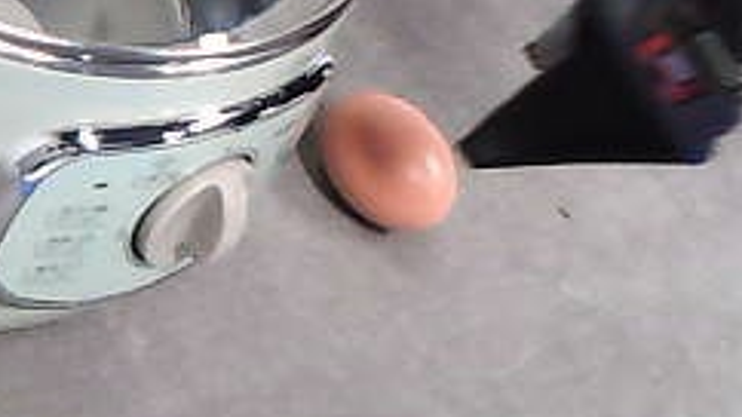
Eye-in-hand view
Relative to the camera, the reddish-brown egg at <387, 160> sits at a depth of five hundred twenty-four millimetres.
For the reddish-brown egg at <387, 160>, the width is fifty-eight millimetres.
